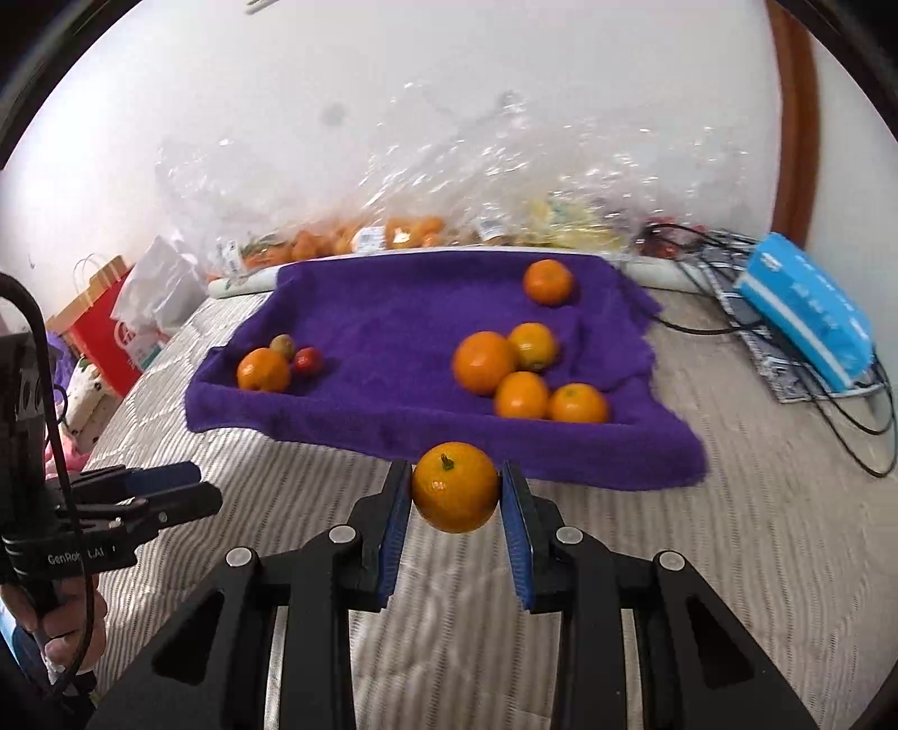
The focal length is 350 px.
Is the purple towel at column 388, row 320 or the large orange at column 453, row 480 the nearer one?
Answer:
large orange
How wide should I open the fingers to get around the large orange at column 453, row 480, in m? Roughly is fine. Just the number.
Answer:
0.03
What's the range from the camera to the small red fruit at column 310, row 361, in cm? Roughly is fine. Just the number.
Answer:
26
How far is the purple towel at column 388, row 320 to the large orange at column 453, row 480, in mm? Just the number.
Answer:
233
